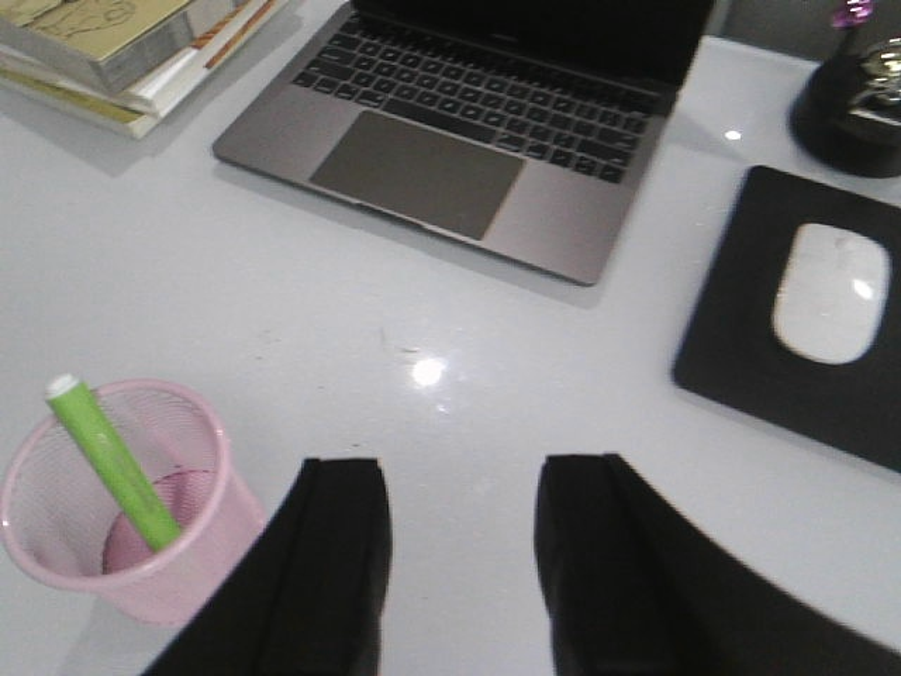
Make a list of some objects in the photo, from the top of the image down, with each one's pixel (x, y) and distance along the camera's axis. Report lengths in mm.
book: [134, 113], 528 mm
black round base: [821, 121], 519 mm
gray laptop: [527, 131], 532 mm
white computer mouse: [831, 299], 430 mm
black mouse pad: [729, 354], 434 mm
green marker: [72, 402], 276 mm
pink cup: [61, 526], 314 mm

